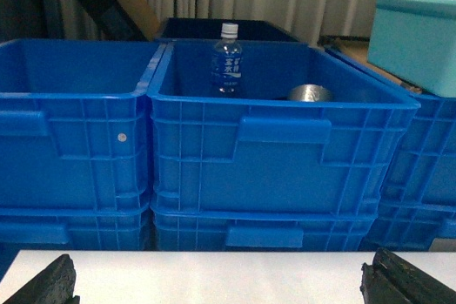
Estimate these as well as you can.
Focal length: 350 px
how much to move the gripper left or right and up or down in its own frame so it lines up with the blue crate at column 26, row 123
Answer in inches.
left: 7.4 and down: 2.5
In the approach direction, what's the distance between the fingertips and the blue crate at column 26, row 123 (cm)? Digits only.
29.6
